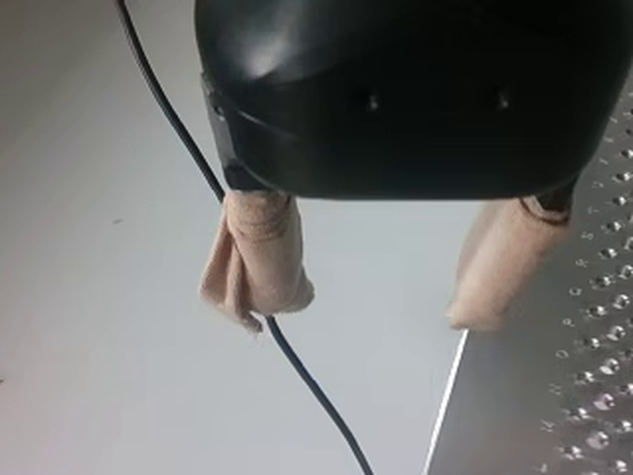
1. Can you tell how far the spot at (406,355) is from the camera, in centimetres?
89.0 centimetres
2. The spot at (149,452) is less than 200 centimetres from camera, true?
yes
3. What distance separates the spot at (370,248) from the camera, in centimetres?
102.2 centimetres
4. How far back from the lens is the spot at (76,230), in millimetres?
1364 millimetres
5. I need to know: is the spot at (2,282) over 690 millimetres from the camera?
yes
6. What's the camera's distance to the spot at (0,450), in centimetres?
107.9 centimetres
